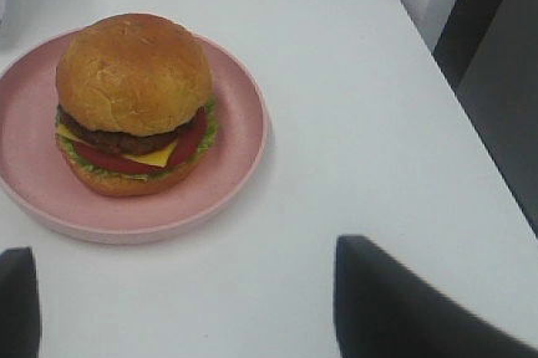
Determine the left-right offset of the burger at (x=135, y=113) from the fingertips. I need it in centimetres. Left 2.1 cm
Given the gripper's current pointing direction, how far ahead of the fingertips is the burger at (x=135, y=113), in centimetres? 25.3 cm
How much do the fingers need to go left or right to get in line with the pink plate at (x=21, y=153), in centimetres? Left 10.5 cm
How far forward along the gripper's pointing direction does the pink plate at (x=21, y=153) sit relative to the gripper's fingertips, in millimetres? 307 mm
